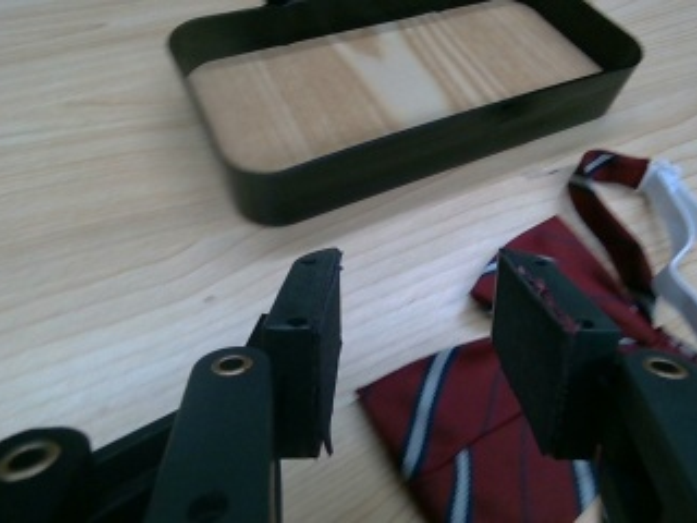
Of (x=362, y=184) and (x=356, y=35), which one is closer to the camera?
(x=362, y=184)

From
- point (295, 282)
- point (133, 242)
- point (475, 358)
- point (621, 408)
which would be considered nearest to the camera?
point (621, 408)

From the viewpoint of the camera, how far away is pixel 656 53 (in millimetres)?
261

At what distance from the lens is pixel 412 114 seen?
8.26 inches

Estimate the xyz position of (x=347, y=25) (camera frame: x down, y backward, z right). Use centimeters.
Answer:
(-11.9, -23.7, 0.0)

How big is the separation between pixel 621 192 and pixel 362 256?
0.12m

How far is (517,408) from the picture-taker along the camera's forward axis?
0.14m

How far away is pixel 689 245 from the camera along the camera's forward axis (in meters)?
0.17

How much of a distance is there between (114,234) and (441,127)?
12.8 centimetres

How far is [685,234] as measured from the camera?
0.578ft

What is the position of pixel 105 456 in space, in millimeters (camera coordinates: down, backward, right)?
(25, -62, -31)

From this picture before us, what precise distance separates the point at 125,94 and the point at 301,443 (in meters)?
0.20

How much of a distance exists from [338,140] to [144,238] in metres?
0.09

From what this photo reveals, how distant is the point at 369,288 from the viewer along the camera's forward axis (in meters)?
0.17

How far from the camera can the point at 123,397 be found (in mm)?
147

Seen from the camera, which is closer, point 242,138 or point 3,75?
point 242,138

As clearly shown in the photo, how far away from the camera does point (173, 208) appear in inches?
7.36

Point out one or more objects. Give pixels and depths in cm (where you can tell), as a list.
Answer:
- strap [695,251]: 18.6 cm
- bow tie [456,426]
